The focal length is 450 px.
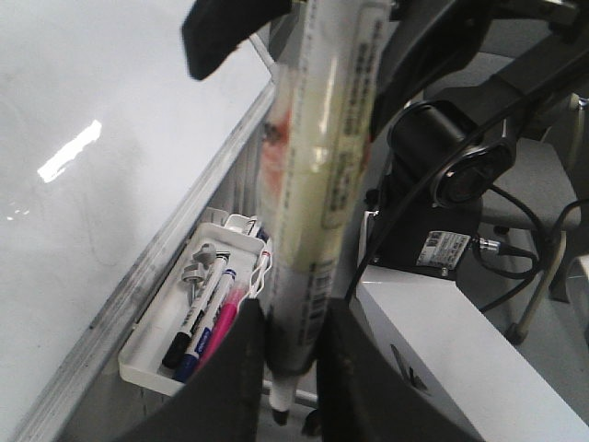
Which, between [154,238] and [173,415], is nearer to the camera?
[173,415]

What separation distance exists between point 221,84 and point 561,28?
0.331 metres

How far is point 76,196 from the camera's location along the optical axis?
28.6 centimetres

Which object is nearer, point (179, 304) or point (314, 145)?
point (314, 145)

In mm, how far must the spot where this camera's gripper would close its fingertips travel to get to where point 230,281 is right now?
407

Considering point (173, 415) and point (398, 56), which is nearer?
point (173, 415)

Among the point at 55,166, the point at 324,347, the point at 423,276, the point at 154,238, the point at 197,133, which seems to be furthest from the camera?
the point at 423,276

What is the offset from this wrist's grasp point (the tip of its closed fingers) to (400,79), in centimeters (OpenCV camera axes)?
(3.6, -7.4, 3.5)

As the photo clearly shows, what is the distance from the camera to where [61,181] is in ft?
0.922

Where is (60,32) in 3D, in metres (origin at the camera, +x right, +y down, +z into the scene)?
(-0.161, -0.117, 0.315)

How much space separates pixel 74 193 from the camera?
28.6 cm

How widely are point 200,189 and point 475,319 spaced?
0.304 meters

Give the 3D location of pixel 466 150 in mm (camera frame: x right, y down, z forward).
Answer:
(134, -41, 357)

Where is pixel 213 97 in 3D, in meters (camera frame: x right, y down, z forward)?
(-0.081, -0.105, 0.454)

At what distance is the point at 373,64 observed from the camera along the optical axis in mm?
73

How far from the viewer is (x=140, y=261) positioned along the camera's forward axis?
12.20 inches

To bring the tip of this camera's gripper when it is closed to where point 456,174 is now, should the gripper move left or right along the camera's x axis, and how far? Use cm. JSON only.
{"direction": "right", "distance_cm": 12.8}

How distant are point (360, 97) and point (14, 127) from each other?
26.0 centimetres

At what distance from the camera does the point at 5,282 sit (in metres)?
0.234

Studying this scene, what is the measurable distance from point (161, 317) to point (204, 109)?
218mm

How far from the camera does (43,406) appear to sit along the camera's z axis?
0.736 ft

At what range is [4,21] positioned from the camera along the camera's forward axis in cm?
28.0

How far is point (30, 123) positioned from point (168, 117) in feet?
0.409

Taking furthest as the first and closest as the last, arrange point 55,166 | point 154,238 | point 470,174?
point 470,174 → point 154,238 → point 55,166

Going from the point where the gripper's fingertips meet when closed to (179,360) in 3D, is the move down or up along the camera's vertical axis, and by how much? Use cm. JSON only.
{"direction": "down", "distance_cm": 11.8}

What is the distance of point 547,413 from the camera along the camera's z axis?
1.341ft

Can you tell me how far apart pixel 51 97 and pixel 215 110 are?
17.5cm
